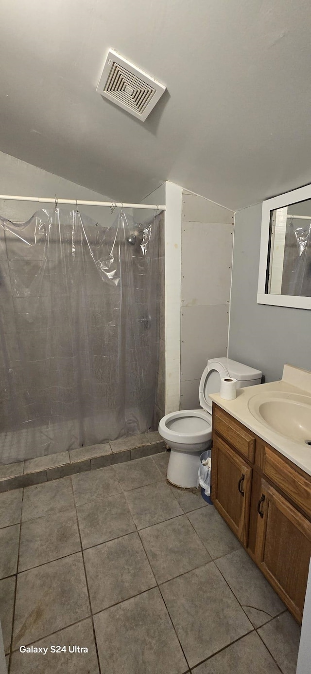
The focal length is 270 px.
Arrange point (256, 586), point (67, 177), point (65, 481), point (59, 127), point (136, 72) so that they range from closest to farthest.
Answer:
point (136, 72) → point (256, 586) → point (59, 127) → point (65, 481) → point (67, 177)

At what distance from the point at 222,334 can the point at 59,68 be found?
6.02 ft

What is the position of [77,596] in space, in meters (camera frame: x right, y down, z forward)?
(-0.35, 1.16, 1.23)

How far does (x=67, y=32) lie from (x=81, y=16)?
4.1 inches

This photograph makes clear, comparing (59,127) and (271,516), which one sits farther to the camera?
(59,127)

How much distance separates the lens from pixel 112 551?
1.43 metres

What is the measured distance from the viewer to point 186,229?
2.00 meters

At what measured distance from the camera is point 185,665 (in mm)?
1009

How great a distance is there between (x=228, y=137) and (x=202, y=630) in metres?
2.16

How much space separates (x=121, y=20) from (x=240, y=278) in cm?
151

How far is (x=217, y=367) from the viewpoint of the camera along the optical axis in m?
1.96

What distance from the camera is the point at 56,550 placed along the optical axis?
4.71 ft

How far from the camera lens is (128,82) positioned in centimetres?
113

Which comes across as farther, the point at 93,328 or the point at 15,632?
the point at 93,328

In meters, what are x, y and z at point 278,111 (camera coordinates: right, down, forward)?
(0.49, -0.91, 1.10)

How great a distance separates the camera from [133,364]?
2180 millimetres

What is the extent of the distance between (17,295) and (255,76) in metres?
1.67

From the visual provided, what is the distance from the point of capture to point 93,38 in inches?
39.4

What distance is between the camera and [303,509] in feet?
3.13

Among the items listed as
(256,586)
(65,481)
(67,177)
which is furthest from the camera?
(67,177)

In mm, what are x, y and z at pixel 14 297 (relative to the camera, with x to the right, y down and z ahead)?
(-938, -263, 1829)

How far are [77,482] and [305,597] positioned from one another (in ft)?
5.01
